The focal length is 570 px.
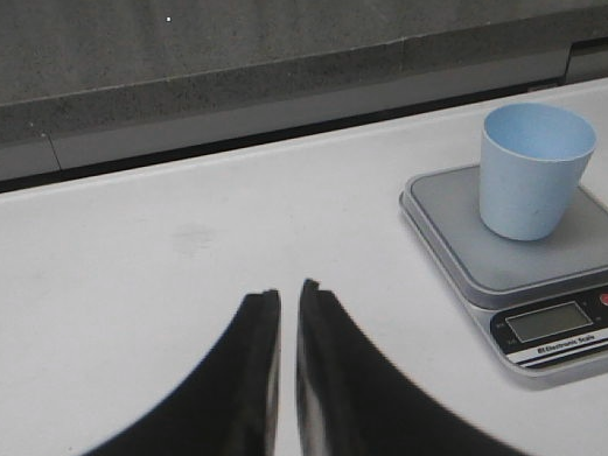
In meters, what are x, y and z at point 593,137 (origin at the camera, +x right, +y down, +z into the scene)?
(0.195, -0.062, 0.394)

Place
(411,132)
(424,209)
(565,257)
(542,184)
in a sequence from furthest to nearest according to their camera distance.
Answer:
(411,132) > (424,209) > (565,257) > (542,184)

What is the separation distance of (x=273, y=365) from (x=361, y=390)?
22 millimetres

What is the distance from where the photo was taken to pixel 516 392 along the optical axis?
0.39m

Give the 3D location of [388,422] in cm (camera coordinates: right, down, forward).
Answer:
(1.0, 2.3, 6.9)

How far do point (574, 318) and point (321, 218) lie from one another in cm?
22.1

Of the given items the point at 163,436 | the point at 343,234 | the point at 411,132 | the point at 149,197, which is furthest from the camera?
the point at 411,132

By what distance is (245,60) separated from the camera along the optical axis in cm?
57.5

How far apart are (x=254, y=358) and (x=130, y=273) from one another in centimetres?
42.3

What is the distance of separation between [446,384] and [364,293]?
9.6 centimetres

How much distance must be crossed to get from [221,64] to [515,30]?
1.054 feet

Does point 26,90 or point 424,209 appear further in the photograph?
point 26,90

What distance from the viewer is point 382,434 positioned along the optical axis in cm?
6.6

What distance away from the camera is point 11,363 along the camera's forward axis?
421 millimetres

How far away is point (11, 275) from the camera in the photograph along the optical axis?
1.606ft

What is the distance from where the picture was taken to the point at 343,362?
0.09 meters

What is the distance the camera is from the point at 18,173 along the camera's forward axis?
22.78 inches

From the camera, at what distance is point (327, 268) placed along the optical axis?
48.1 centimetres

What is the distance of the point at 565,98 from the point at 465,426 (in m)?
0.69

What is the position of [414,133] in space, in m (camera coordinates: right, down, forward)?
(0.122, -0.104, 0.631)

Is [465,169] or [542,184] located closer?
[542,184]

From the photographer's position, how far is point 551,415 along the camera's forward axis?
14.83 inches
